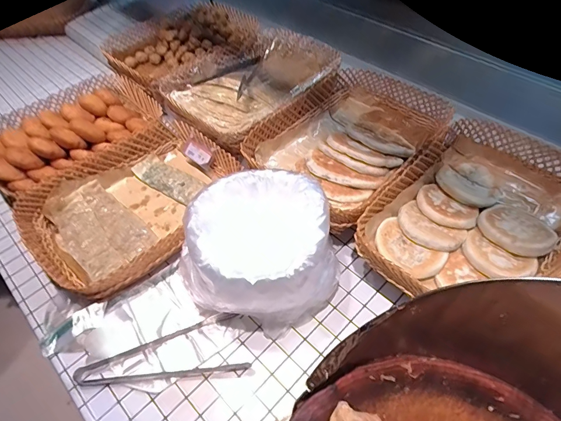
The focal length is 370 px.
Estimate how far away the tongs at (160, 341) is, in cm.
61.8
